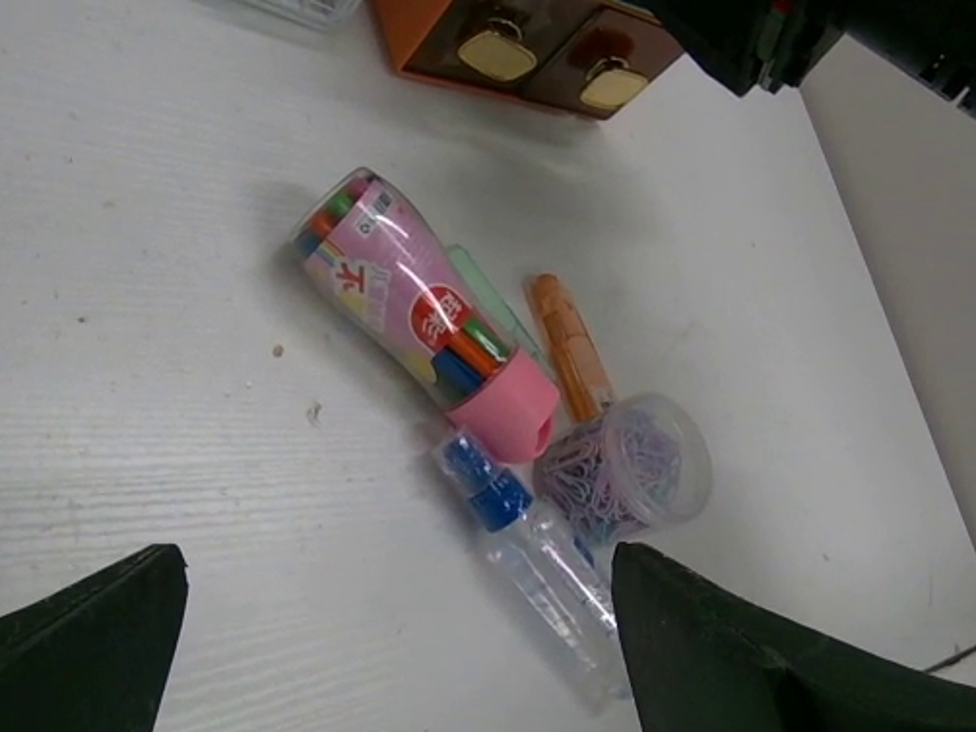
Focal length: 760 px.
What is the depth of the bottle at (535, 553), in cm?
31.9
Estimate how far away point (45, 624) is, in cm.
10.1
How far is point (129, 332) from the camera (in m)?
0.26
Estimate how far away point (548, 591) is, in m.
0.31
